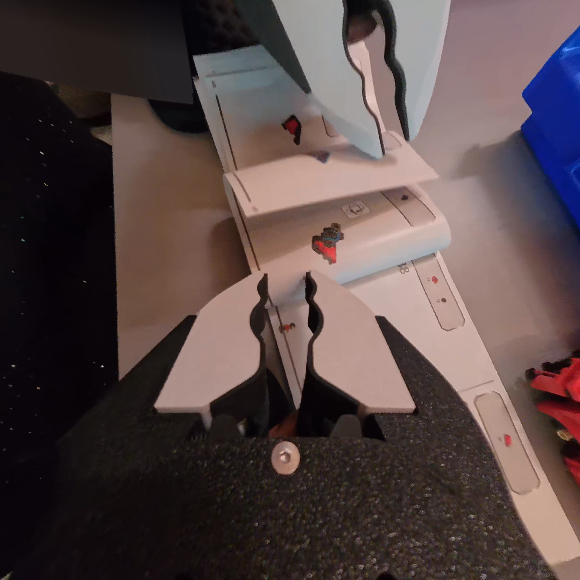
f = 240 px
Q1. camera to point [566, 117] distance pls
I need it in meters. Number only.
A1. 0.148

Q2. For this image, determine the depth of point [158, 510]. I need it in meters. Number only.
A2. 0.043

Q3. Say which is more distant from the camera: point [451, 399] or point [212, 20].
A3. point [212, 20]

Q4. Need depth of point [425, 188] from the camera. I need it in meters. Number only.
A4. 0.185

Q5. Not the pixel distance, the real one: how far is point [451, 399] from point [566, 117] in meters? Number only.
A5. 0.201

Q6. Let me know the depth of point [523, 273]. I need it in meters. Number only.
A6. 0.168

Q7. Give me the depth of point [113, 256]. I need it in meters. Number only.
A7. 0.184

